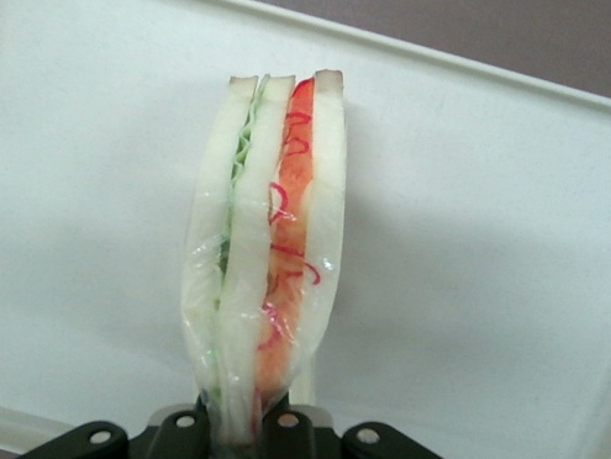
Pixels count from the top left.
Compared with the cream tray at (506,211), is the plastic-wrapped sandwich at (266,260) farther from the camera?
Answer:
No
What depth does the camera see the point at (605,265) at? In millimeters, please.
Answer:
241 mm
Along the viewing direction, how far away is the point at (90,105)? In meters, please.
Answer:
0.231 m
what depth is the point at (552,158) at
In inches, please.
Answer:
9.0 in
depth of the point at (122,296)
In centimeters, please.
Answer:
25.4 cm
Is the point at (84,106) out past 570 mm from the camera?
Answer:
No
